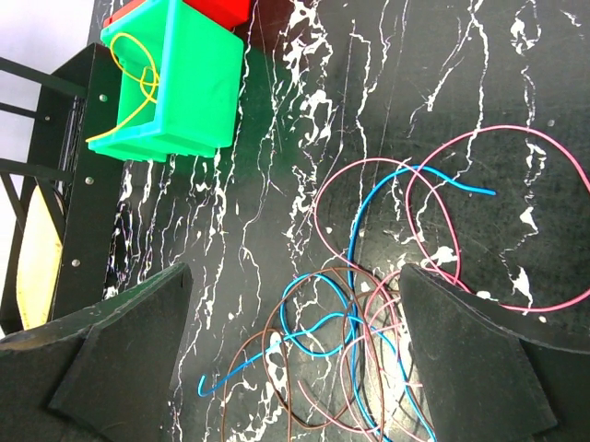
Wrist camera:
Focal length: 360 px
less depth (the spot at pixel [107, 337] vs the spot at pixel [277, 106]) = The spot at pixel [107, 337].
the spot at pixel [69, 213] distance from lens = 39.2 cm.
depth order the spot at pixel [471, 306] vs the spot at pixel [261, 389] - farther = The spot at pixel [261, 389].
